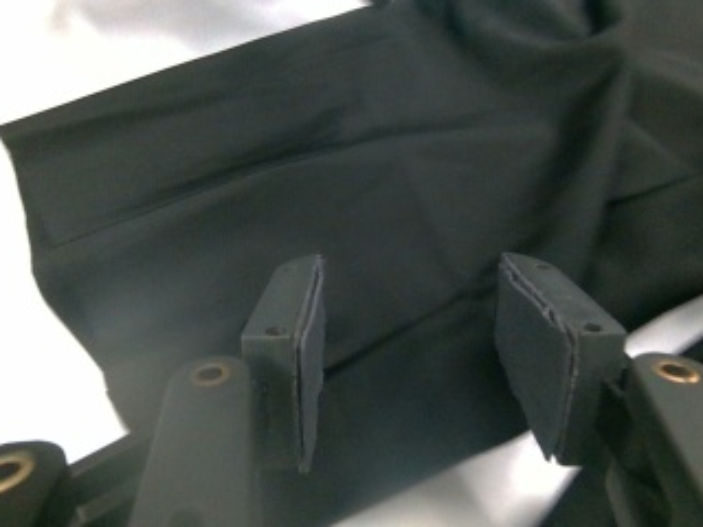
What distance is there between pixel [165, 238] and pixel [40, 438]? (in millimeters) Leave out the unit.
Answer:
59
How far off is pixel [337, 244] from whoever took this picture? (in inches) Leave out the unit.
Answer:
6
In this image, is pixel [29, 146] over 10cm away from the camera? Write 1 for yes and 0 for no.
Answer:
1
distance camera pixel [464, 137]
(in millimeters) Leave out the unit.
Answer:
171
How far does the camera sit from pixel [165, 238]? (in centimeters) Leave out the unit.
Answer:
14
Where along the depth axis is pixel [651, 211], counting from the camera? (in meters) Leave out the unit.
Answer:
0.15
